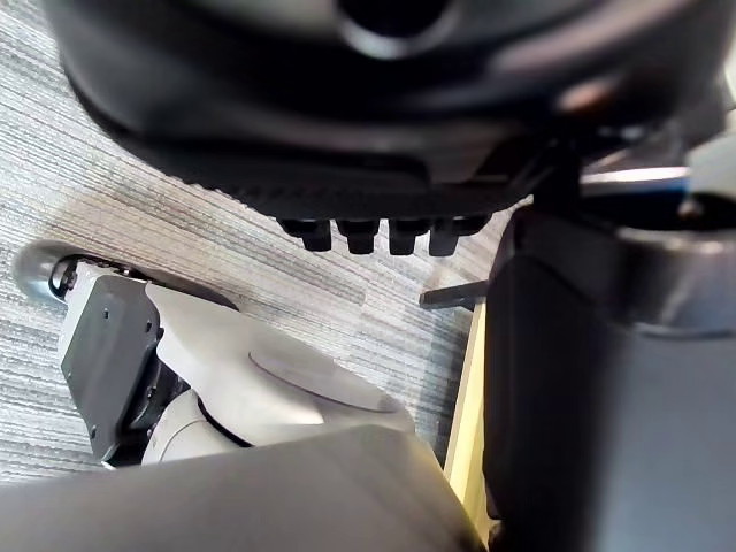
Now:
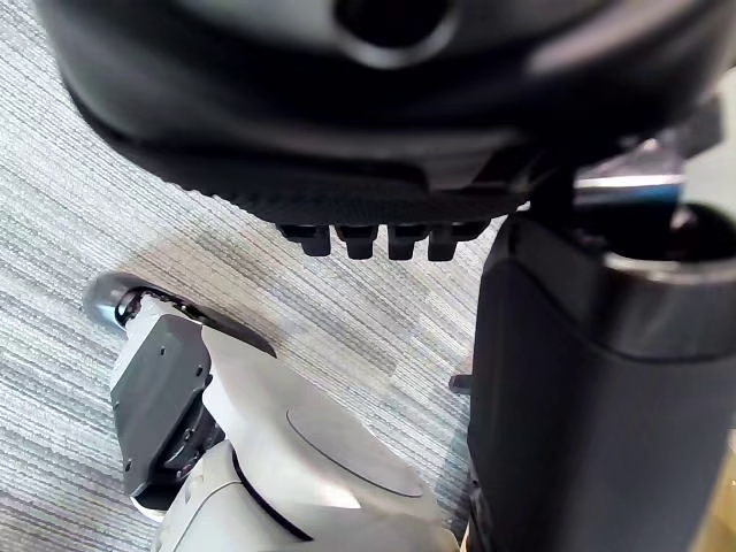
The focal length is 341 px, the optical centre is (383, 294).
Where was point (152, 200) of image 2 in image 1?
[48, 158]
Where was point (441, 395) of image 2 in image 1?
[413, 314]
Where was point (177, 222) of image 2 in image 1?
[85, 179]
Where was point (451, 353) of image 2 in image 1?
[418, 272]
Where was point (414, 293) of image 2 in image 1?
hidden
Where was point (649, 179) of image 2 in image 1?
moved
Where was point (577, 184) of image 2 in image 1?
moved
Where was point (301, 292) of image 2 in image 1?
[249, 235]
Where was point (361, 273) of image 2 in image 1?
hidden
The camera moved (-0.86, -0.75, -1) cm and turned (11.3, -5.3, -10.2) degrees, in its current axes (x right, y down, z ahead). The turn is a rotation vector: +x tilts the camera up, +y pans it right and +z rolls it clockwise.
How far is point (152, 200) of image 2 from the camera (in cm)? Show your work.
Same point in image 1: (48, 158)
Lens distortion: small
Without the rotation = (48, 158) rotated by (-11.3, 5.3, 10.2) degrees = (143, 192)
Parallax in x = 143 - 152 = -9 px, too small to triangulate
Estimated depth ≈ 39.4 cm
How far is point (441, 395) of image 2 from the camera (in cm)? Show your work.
Same point in image 1: (413, 314)
Lens distortion: small
Without the rotation = (413, 314) rotated by (-11.3, 5.3, 10.2) degrees = (436, 392)
Parallax in x = 436 - 441 = -5 px, too small to triangulate
Estimated depth ≈ 56.2 cm
